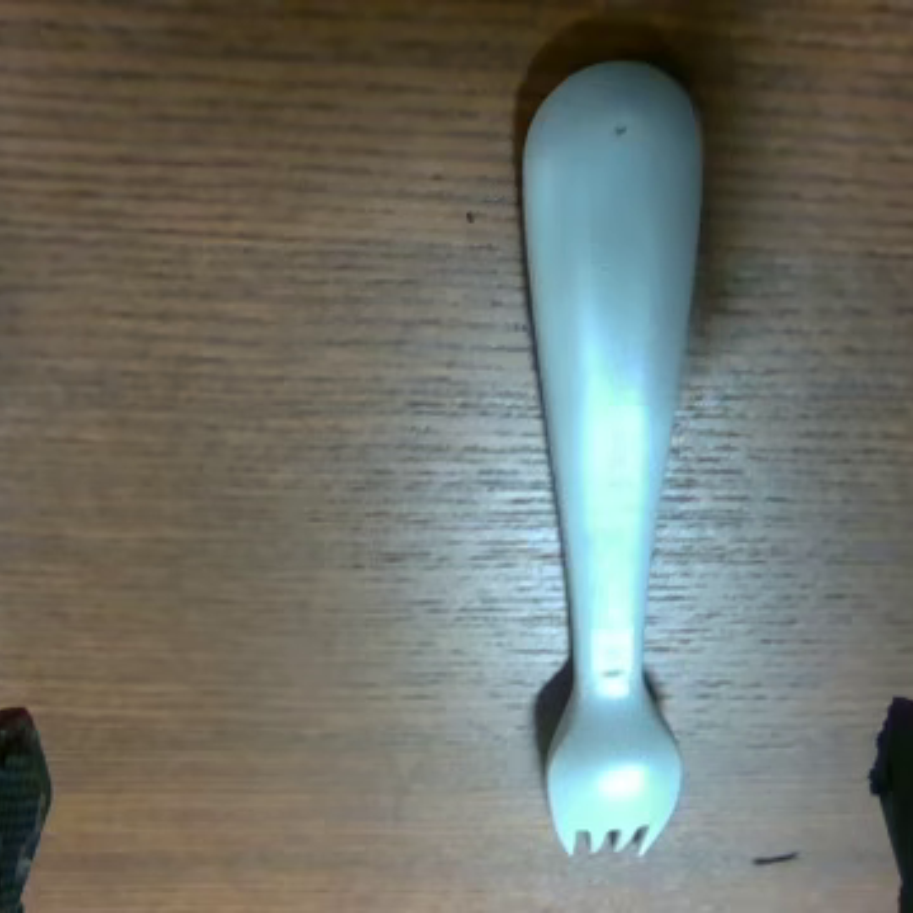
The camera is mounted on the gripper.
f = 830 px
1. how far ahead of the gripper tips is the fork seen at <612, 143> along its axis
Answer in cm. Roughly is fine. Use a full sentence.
Counting only the direction the gripper points, the fork seen at <612, 143> is ahead of the jaw tips by 3 centimeters.
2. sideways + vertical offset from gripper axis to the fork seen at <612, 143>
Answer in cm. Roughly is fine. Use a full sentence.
Pointing the fingers straight at the fork seen at <612, 143> calls for a shift of 2 centimeters right and 6 centimeters up.
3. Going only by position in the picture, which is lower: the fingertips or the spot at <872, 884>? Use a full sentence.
The spot at <872, 884> is lower in the picture.
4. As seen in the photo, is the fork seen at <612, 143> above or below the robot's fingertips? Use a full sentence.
The fork seen at <612, 143> appears above the robot's fingertips in the photo.
